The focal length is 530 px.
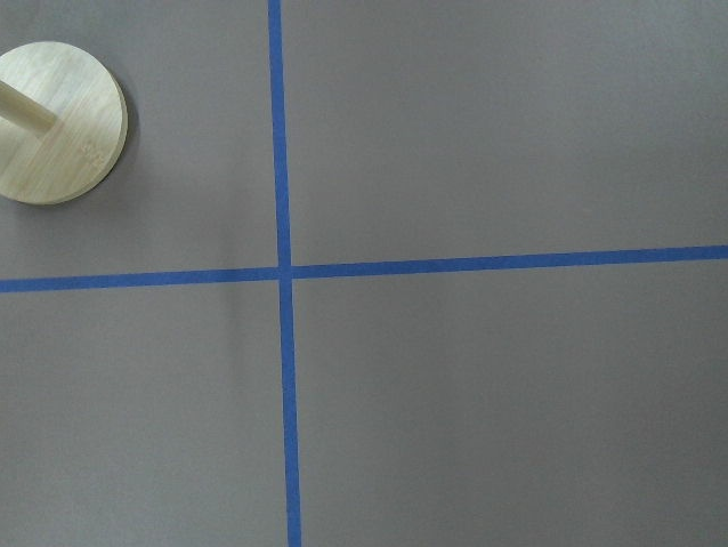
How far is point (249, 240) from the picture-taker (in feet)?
1.33

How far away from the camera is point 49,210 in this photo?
41.1 centimetres

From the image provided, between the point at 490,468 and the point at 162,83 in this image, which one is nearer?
the point at 490,468

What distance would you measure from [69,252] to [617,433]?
0.43 meters

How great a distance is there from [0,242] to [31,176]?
5.9 centimetres

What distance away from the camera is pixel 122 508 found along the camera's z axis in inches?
15.51

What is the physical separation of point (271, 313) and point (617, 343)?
0.26 metres

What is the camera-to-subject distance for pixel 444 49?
40.9 cm

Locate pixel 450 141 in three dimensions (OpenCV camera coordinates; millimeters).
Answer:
(65, -101, 404)

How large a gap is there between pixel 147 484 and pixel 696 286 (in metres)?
0.43

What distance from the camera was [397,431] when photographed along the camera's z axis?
0.39 meters

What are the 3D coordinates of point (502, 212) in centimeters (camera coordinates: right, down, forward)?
(10.4, -4.5, 40.0)

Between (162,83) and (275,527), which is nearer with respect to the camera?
(275,527)

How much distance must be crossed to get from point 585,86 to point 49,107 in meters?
0.41

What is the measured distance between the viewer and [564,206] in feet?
1.31

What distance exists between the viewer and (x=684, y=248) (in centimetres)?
39.3

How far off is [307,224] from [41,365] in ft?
0.75

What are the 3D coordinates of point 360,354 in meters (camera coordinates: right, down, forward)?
(-0.003, 0.061, 0.396)

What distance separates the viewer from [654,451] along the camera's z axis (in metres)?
0.39

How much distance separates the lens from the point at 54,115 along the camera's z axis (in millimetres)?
401
